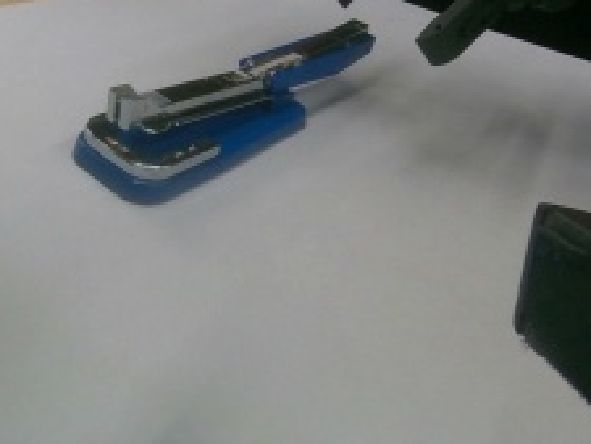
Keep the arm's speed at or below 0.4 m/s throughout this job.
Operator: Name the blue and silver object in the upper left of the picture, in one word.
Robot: Stapler
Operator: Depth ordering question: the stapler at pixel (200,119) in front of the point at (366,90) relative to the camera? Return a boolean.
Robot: True
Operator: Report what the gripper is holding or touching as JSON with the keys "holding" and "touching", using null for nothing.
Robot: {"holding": null, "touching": null}
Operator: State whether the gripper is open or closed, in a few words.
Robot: The gripper is open
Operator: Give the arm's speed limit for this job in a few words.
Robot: 0.4 m/s
